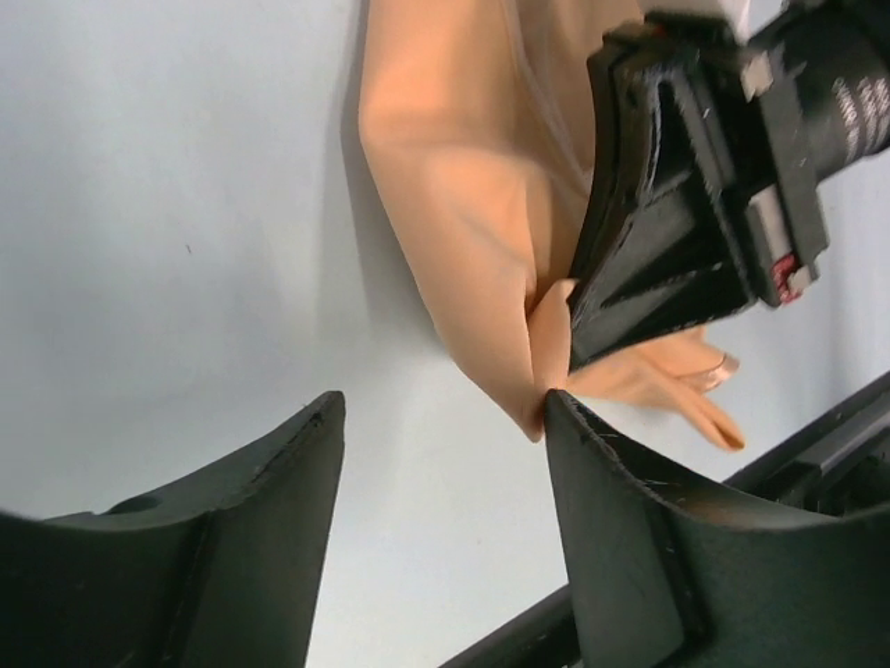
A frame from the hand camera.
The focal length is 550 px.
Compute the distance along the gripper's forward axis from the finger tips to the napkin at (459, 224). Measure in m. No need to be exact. About 0.05 meters
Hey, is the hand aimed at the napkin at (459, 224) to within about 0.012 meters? No
